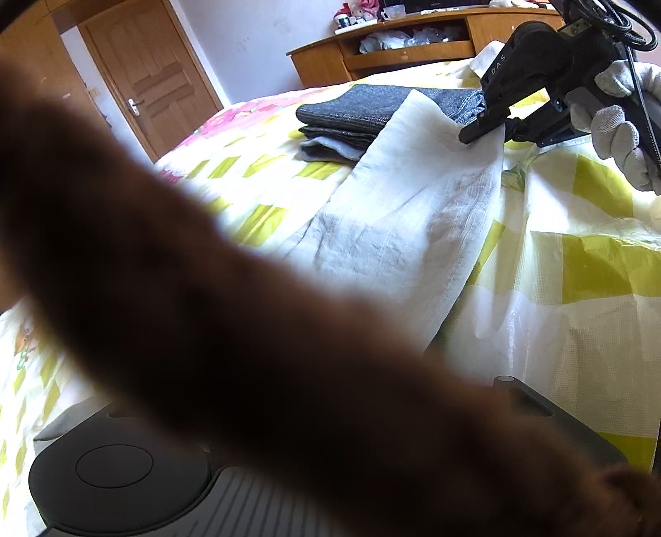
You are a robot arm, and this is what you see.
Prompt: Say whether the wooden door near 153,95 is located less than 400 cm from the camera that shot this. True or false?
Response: True.

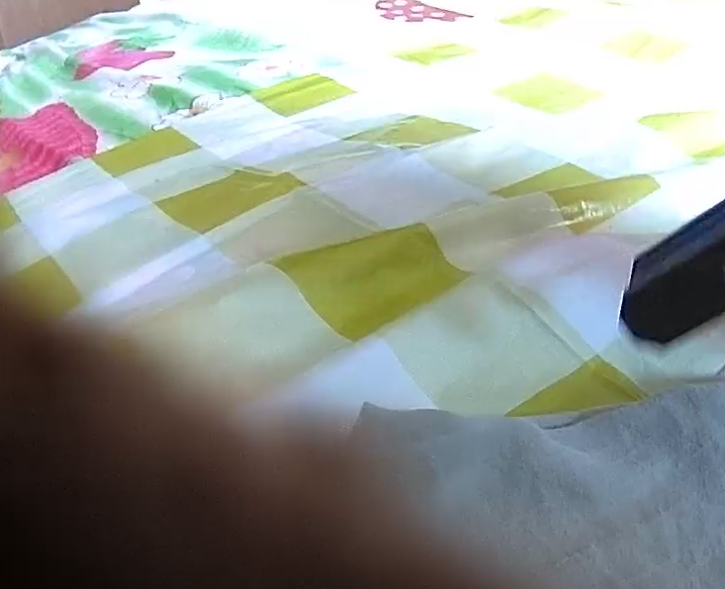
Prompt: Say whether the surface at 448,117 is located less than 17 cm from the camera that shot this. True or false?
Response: False.

